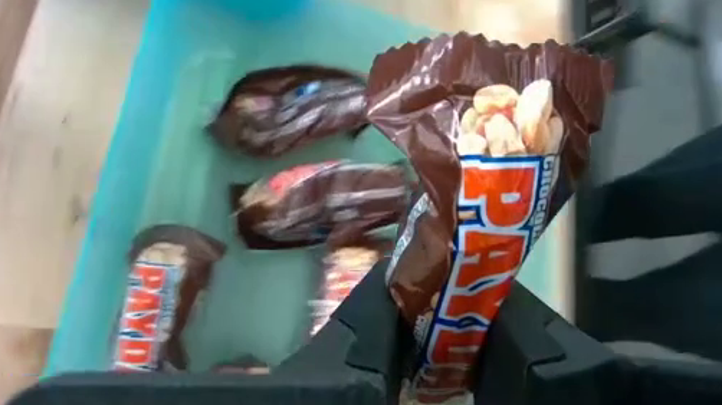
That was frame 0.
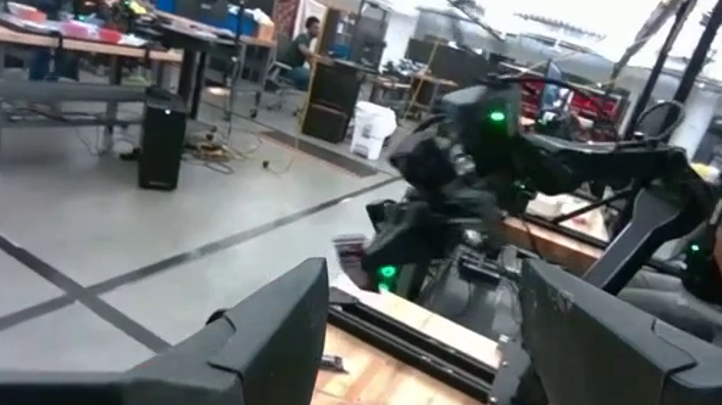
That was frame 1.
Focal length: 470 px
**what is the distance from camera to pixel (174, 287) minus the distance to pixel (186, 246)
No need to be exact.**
-40 cm

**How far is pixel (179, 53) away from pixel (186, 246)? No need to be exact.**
194 cm

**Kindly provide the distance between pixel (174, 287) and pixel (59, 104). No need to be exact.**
213 cm

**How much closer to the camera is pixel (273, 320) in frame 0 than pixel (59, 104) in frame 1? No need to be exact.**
329 cm

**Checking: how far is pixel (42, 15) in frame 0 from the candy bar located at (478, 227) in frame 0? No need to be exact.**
25 cm

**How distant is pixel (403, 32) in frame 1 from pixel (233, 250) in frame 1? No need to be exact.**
350 cm

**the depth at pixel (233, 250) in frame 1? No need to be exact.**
277 cm

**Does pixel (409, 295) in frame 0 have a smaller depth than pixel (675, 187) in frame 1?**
yes

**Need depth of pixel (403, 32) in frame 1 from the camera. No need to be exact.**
521 cm

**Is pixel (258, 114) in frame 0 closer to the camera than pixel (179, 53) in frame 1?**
yes

